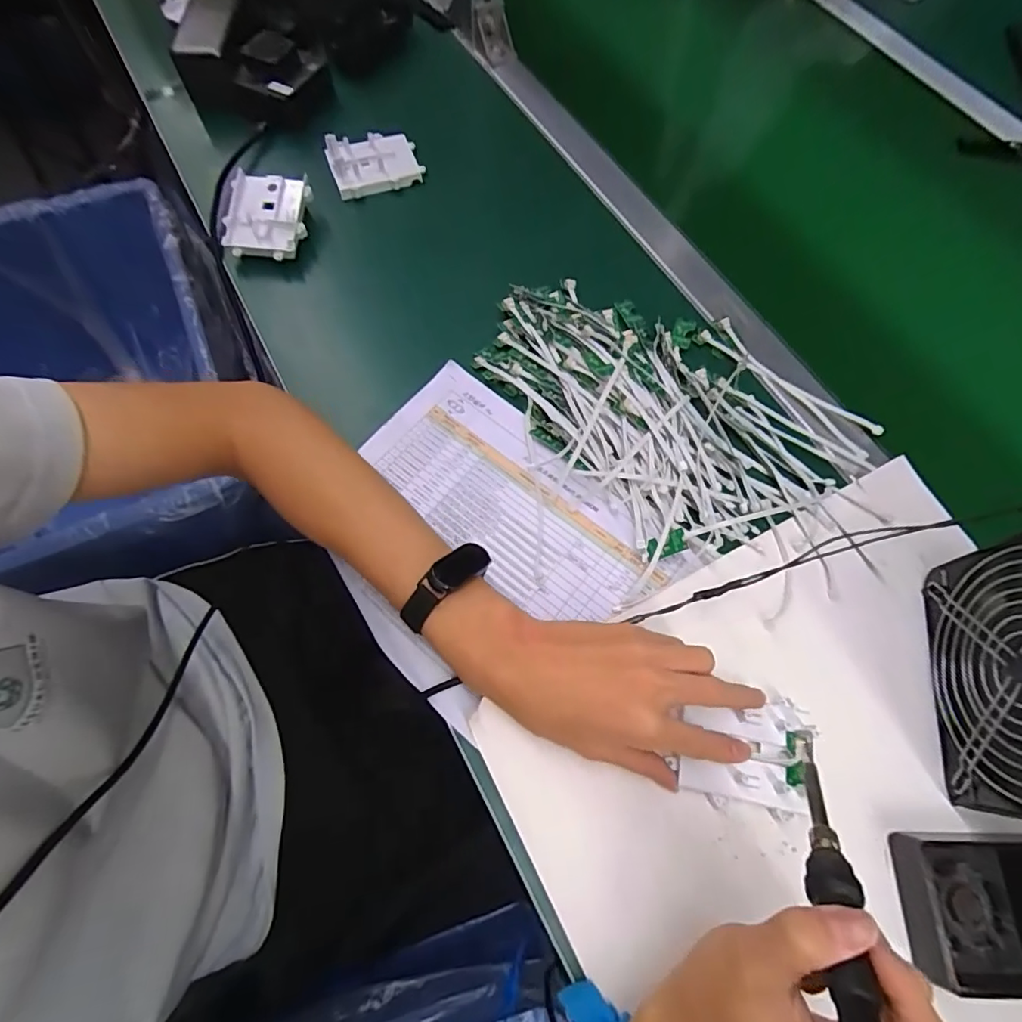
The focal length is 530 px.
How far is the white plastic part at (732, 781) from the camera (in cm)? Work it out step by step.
Edge pixels: (667, 759), (799, 760)
Real size ≈ 8.2 cm
Size in pixels = √((799 - 667)² + (760 - 759)²) = 132 px
Depth = focal length · real size / size in pixels = 530 · 8.2 / 132 = 32.9 cm
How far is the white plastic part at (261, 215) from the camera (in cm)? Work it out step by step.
Edge pixels: (270, 174), (261, 257)
Real size ≈ 7.5 cm
Size in pixels = √((270 - 261)² + (257 - 174)²) = 83 px
Depth = focal length · real size / size in pixels = 530 · 7.5 / 83 = 47.9 cm
